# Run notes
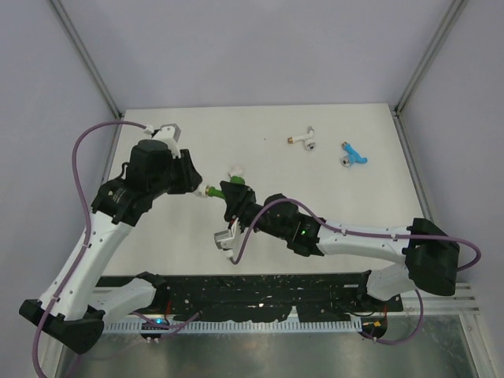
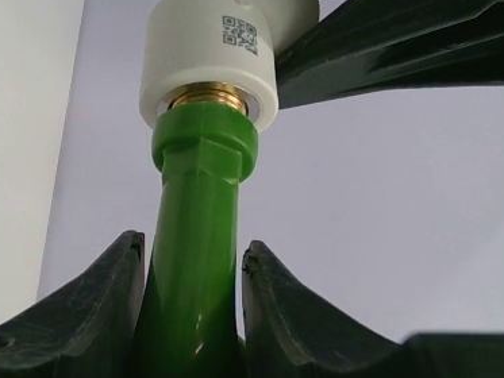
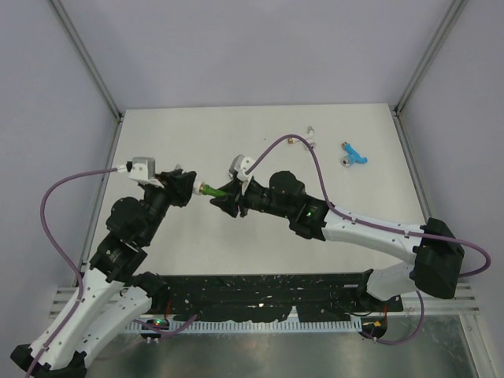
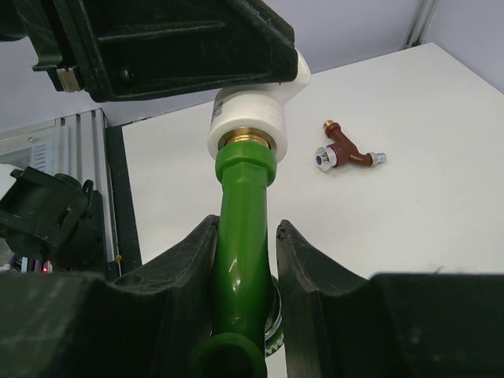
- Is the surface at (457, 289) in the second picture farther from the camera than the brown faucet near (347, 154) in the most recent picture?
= Yes.
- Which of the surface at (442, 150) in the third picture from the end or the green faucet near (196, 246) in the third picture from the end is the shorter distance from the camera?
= green faucet near (196, 246) in the third picture from the end
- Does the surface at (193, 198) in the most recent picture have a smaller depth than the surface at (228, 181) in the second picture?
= No.
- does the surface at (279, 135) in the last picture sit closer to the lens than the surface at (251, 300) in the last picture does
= No.
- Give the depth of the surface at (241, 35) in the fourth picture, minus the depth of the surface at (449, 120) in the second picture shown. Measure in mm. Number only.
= -596
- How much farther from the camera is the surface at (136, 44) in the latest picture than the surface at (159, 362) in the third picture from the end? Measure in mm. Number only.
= 21
